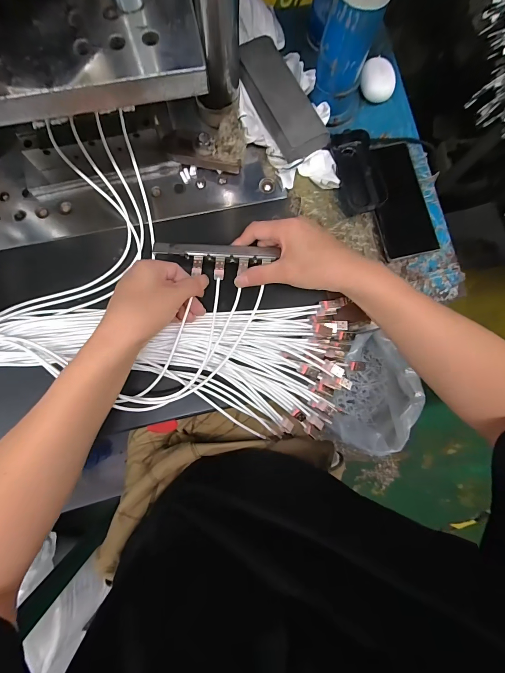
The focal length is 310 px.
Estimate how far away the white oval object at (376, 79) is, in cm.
43.1
